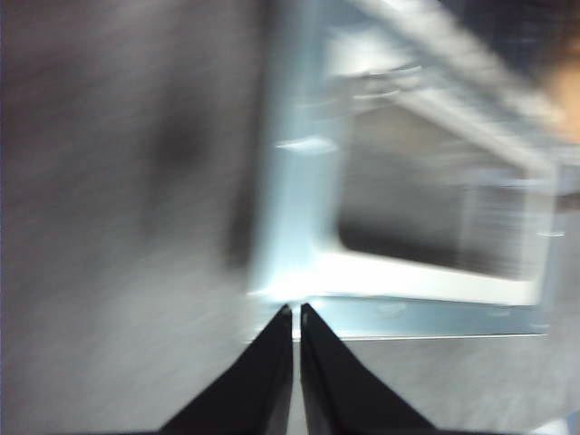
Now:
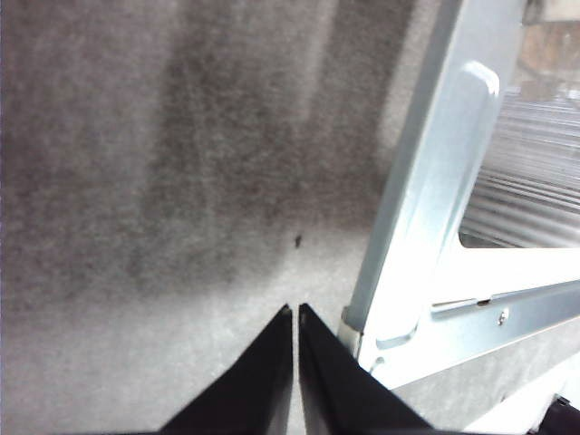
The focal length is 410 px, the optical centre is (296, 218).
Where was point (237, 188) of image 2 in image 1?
[198, 224]
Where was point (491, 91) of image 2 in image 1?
[334, 153]
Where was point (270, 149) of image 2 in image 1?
[219, 200]
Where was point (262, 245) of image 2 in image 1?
[217, 264]
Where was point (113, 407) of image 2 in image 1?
[115, 373]
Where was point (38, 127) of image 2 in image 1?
[83, 184]
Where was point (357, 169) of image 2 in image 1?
hidden
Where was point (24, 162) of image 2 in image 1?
[74, 203]
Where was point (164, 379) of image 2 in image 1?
[150, 358]
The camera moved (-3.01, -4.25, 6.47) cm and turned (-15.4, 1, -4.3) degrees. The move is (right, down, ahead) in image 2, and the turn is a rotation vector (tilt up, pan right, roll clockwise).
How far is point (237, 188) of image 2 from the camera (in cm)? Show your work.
In image 1: (198, 224)
Lens distortion: small
With the camera's turn undone = (198, 224) rotated by (15.4, -1, 4.3) degrees = (191, 103)
Shift in y = 103 - 188 = -85 px
Pixels from centre = 103 - 218 = -115 px
Depth = (focal length * move down - pixels from centre * move ahead) / shift = (410 * (-4.25) - (-115) * 6.47) / (-85) = (-1742.5 - (-744.05)) / (-85) = -998.45 / (-85) = 11.7 cm
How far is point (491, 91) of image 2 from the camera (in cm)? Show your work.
In image 1: (334, 153)
Lens distortion: small
With the camera's turn undone = (334, 153) rotated by (15.4, -1, 4.3) degrees = (339, 35)
Shift in x = 339 - 491 = -152 px
Pixels from centre = 339 - 296 = 43 px
Depth = (focal length * move right - pixels from centre * move ahead) / shift = (410 * (-3.01) - 43 * 6.47) / (-152) = (-1234.1 - 278.21) / (-152) = -1512.31 / (-152) = 9.9 cm
